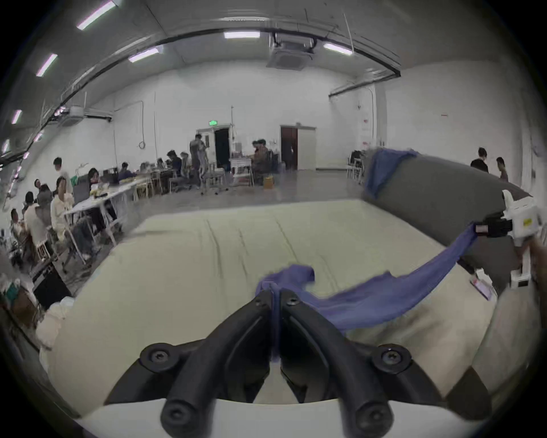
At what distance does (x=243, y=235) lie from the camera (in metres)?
0.85

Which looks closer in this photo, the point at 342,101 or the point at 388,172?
the point at 388,172

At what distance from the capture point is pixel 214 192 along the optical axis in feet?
12.42

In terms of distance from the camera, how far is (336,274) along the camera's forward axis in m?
0.56

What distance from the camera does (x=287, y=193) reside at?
3632 millimetres

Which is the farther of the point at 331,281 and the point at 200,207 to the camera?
the point at 200,207

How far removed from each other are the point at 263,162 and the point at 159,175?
3.10 metres

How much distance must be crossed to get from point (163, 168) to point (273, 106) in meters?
4.97

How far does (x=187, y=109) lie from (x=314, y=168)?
6.29 m

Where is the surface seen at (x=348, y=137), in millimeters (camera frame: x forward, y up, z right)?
(6856, 4066, 3725)

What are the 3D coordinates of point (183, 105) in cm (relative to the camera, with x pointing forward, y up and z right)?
(495.0, 474.8, -375.5)

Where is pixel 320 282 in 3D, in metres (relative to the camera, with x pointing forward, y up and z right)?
(0.529, -0.221, 0.164)

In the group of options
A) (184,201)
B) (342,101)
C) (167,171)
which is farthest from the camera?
(342,101)

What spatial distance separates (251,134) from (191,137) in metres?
2.56

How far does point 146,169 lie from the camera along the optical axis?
4.10 m

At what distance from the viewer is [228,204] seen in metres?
2.98

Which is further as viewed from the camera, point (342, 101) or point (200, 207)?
point (342, 101)

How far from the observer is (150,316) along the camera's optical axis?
1.185 ft

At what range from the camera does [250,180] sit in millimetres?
4015

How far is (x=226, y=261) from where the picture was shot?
0.64 meters

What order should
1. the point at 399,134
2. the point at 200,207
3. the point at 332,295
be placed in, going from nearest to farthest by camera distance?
1. the point at 332,295
2. the point at 200,207
3. the point at 399,134

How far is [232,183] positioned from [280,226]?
3.61m

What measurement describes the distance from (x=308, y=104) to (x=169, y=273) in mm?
7846
